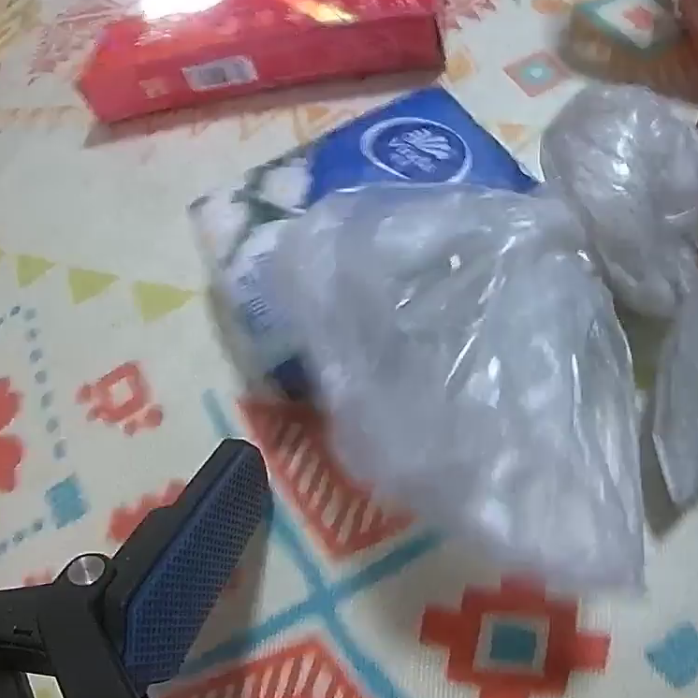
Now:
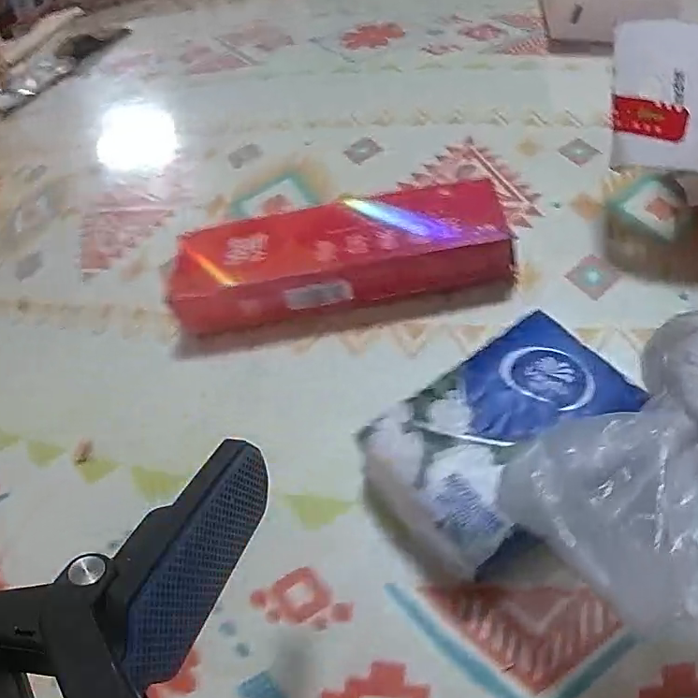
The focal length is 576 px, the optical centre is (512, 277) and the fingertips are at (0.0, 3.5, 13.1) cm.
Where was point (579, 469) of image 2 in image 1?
[391, 249]
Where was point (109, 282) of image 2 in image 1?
[49, 83]
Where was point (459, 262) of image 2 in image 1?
[373, 39]
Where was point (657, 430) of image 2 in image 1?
[512, 214]
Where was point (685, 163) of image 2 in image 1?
out of view
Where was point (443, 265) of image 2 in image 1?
[354, 42]
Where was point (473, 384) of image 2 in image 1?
[326, 152]
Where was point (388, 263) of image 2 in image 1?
[293, 37]
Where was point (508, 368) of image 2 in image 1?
[371, 137]
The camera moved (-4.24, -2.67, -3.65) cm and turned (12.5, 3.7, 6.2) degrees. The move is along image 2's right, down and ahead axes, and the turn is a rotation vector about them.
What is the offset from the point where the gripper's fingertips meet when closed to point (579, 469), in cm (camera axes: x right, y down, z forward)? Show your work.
Same point in image 1: (391, 249)
Lens distortion: small
Without the rotation = (391, 249) rotated by (-12.5, -3.7, -6.2) degrees = (354, 392)
Parallax in x = 354 - 579 = -225 px
Pixels from centre = 354 - 512 = -158 px
Depth = (focal length · move right - pixels from centre · move ahead) / parallax = (576 · (-4.24) - (-158) · (-3.65)) / (-225) = (-2442.24 - 576.7) / (-225) = -3018.94 / (-225) = 13.4 cm
Right of the camera ≈ 1.6 cm
Down from the camera ≈ 4.7 cm
Offset = (right, down, depth) - fingertips = (1.6, 4.7, 13.4) - (0.0, 3.5, 13.1) = (1.6, 1.2, 0.3) cm
Between the fingers? maybe
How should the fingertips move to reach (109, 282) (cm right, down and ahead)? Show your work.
Same point in image 1: (49, 83)
Lens distortion: too large to triangulate
Depth by eye ≈ 22.9 cm
Right of the camera ≈ -19.6 cm
Down from the camera ≈ 0.2 cm
Offset = (right, down, depth) - fingertips = (-19.6, 0.2, 22.9) - (0.0, 3.5, 13.1) = (-19.6, -3.3, 9.8) cm
Between the fingers? no
